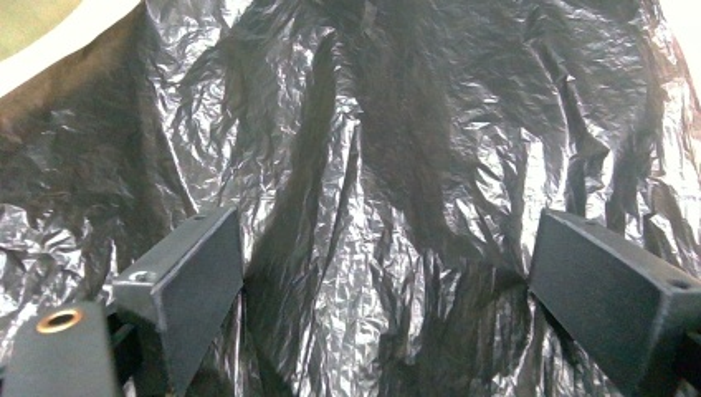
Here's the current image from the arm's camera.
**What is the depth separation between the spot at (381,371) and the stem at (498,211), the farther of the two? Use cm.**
I don't see a stem.

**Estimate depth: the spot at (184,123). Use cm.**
13.7 centimeters

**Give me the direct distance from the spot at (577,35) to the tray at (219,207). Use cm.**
The camera can't see the tray from here.

